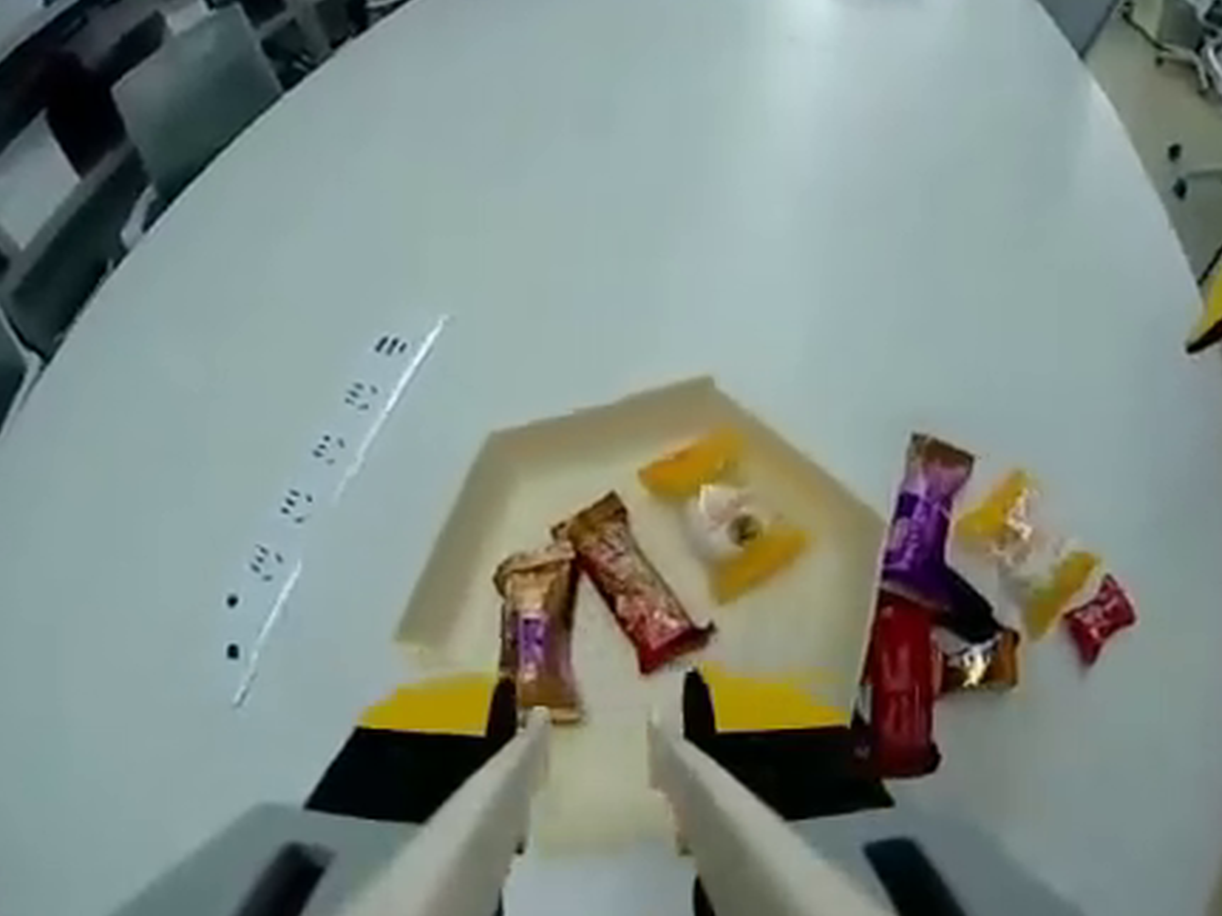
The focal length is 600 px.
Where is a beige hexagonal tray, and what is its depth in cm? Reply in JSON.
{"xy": [795, 625], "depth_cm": 23.8}
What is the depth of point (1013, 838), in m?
0.160
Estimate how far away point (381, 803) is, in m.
0.063
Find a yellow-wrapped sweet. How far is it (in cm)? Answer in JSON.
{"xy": [744, 545], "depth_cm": 25.0}
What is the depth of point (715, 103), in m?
0.485
